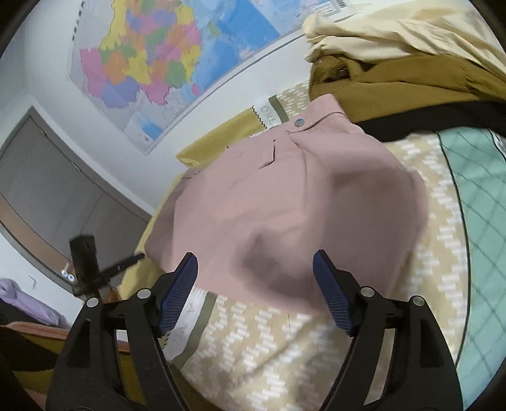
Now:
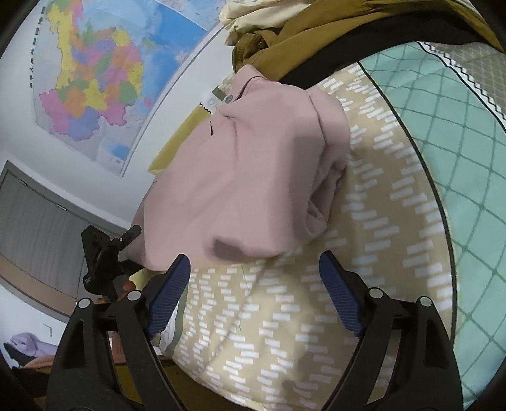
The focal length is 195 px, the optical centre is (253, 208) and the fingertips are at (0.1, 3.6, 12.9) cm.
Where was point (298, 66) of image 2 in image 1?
[383, 116]
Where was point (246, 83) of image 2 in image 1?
[325, 116]
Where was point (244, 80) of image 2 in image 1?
[324, 111]
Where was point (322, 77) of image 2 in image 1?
[401, 137]
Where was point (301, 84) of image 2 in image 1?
[379, 135]
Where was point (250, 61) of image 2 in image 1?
[329, 88]
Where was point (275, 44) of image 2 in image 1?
[362, 81]
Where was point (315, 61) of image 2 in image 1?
[400, 118]
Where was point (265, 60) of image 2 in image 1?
[349, 96]
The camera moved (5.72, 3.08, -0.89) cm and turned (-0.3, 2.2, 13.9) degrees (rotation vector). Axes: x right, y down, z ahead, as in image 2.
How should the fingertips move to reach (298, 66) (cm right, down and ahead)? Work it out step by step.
Same point in image 1: (383, 116)
Lens distortion: too large to triangulate
Estimated depth ≈ 17.7 cm
Right of the camera ≈ 5.2 cm
Down from the camera ≈ -16.5 cm
Offset = (right, down, depth) - fingertips = (5.2, -16.5, 17.7) - (0.1, 3.6, 12.9) = (5.1, -20.1, 4.8) cm
Between the fingers? no
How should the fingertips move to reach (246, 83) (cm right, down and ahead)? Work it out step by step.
Same point in image 1: (325, 116)
Lens distortion: too large to triangulate
Estimated depth ≈ 20.8 cm
Right of the camera ≈ -0.8 cm
Down from the camera ≈ -15.7 cm
Offset = (right, down, depth) - fingertips = (-0.8, -15.7, 20.8) - (0.1, 3.6, 12.9) = (-0.9, -19.3, 7.9) cm
Between the fingers? no
